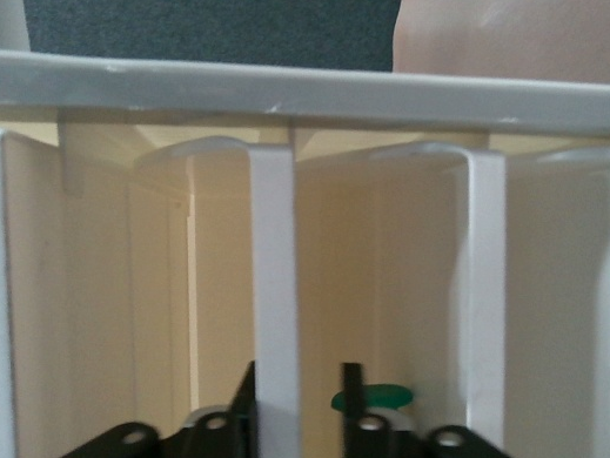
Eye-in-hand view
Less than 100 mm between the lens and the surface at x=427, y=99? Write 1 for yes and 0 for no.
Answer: 0
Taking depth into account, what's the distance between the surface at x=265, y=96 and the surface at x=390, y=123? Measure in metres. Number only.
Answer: 0.038
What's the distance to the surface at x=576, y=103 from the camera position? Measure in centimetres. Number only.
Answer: 13.6
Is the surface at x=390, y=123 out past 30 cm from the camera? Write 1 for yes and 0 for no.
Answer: 0
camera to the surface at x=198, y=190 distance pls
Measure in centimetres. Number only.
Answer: 23.3
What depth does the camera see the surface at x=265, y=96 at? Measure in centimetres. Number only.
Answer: 12.2
